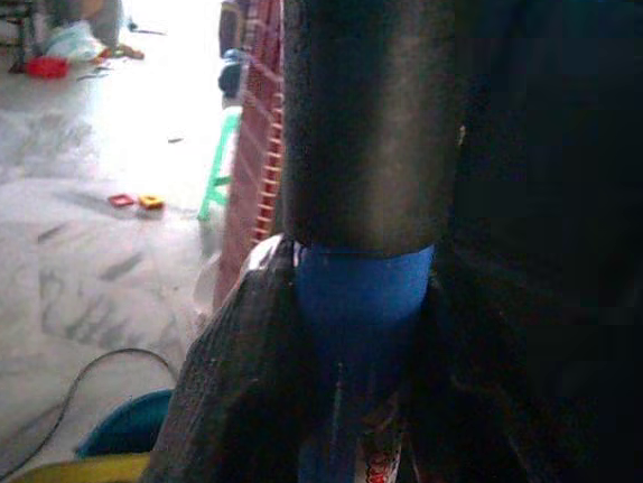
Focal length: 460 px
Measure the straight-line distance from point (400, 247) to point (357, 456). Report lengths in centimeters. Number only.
3.9
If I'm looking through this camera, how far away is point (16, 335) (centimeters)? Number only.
105.2
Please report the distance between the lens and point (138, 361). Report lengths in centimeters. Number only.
106.1
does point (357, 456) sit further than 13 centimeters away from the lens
nope
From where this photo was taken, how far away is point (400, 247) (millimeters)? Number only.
64
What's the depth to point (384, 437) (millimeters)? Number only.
77
